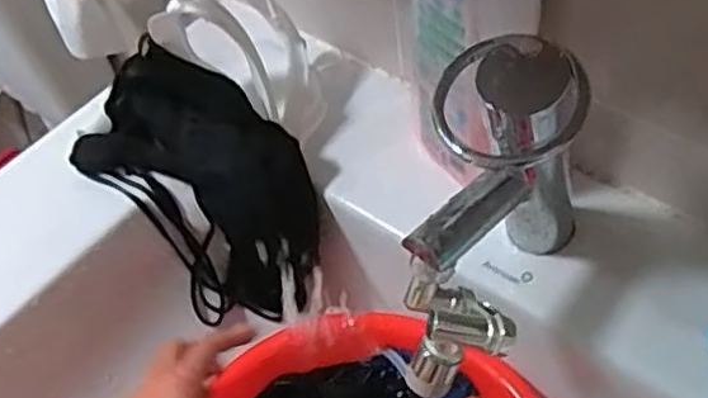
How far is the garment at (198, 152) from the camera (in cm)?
60.2
